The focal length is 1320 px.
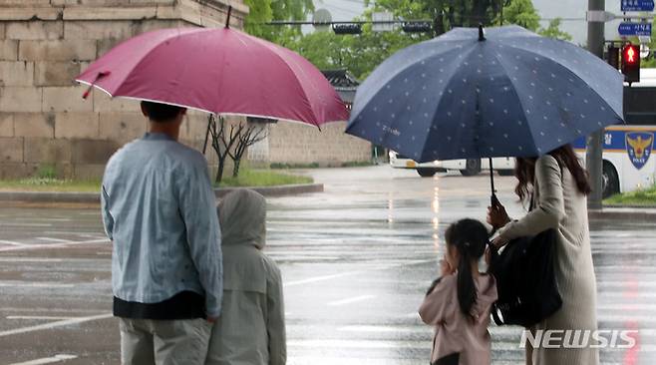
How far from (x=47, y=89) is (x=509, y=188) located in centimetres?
1394

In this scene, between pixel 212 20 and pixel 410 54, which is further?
pixel 212 20

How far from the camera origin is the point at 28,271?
14852 millimetres

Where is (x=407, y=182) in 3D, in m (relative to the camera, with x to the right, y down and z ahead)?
(2.62, 0.02, 43.59)

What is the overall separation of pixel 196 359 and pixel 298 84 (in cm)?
131

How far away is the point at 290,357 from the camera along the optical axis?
9531mm

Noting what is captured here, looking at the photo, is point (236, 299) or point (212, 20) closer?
point (236, 299)

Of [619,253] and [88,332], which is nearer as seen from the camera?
[88,332]

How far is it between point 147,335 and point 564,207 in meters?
1.94

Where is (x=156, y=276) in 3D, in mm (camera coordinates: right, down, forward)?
(-675, 370, 5176)

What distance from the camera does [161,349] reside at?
5.22 m

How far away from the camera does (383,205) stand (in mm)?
29594

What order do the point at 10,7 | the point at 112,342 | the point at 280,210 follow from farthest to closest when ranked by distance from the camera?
the point at 10,7
the point at 280,210
the point at 112,342

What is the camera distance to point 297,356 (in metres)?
9.57

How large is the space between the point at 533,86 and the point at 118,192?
1845 millimetres

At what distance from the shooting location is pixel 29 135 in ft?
103

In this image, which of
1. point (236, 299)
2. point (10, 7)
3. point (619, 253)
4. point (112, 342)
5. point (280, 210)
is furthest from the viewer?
point (10, 7)

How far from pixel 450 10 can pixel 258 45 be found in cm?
6767

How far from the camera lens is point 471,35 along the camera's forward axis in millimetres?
6043

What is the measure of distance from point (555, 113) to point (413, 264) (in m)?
10.4

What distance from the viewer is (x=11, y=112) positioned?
31.6 metres

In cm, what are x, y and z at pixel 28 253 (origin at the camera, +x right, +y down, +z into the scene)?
(-386, 92, 1697)

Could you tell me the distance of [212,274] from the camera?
5137 millimetres
